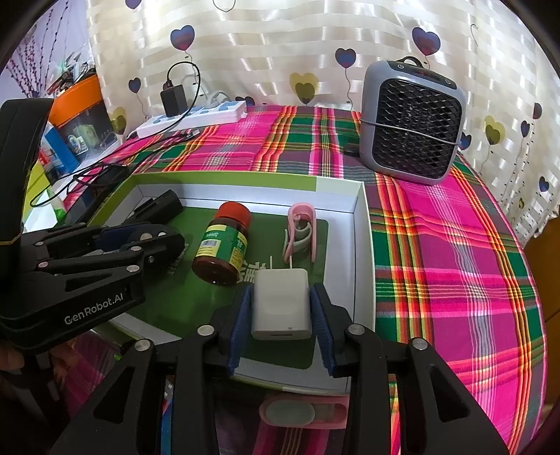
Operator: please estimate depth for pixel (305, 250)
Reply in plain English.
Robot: Approximately 0.158 meters.
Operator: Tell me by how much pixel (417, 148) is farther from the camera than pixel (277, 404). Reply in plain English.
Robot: Estimated 0.098 meters.
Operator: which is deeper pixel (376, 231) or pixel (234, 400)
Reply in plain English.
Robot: Farther: pixel (376, 231)
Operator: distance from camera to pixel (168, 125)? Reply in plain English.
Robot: The camera is 0.362 meters from pixel (168, 125).
